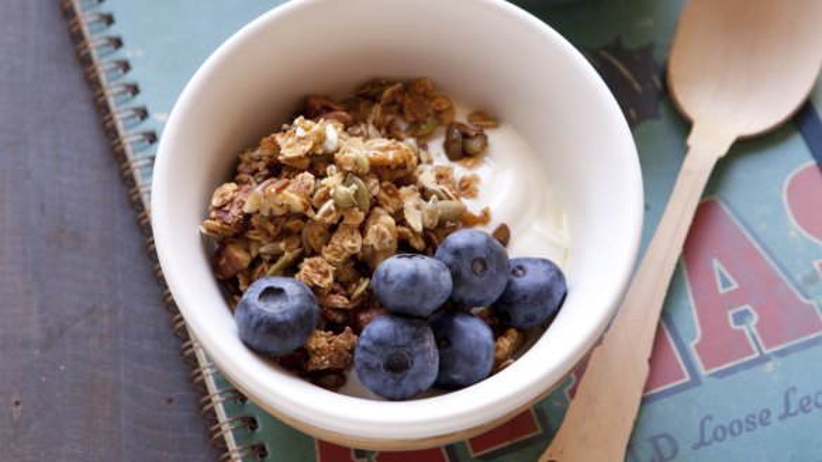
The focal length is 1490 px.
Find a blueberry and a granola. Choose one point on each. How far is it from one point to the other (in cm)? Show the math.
Blueberry: at (396, 357), depth: about 29.2 cm
Granola: at (344, 204), depth: about 30.4 cm
Difference across the image: about 3.2 cm
Depth difference = 30.4 - 29.2 = 1.2 cm
Total distance = sqrt(difference across the image^2 + depth difference^2) = sqrt(3.2^2 + 1.2^2) = 3.4 cm
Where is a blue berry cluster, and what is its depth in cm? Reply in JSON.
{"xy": [418, 314], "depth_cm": 29.6}
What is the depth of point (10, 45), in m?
0.381
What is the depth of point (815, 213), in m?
0.360
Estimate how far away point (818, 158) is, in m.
0.365
